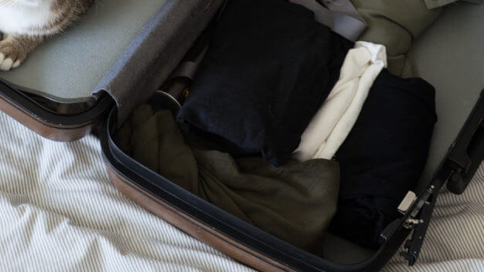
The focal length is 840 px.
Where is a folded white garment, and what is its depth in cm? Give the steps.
Location: (343, 101)
Edges: (305, 160), (376, 44)
Size in the image = √((376 - 305)² + (160 - 44)²) = 136 px
True size ≈ 16.8 cm
Distance from the camera = focal length · true size / size in the image = 840 · 16.8 / 136 = 103.8 cm
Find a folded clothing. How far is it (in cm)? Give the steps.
Location: (237, 180)
Edges: (118, 130), (331, 218)
Size in the image = √((331 - 118)² + (218 - 130)²) = 230 px
True size ≈ 27.3 cm
Distance from the camera = focal length · true size / size in the image = 840 · 27.3 / 230 = 99.7 cm
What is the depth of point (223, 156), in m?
1.013
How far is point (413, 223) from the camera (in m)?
0.966
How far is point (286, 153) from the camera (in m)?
1.007
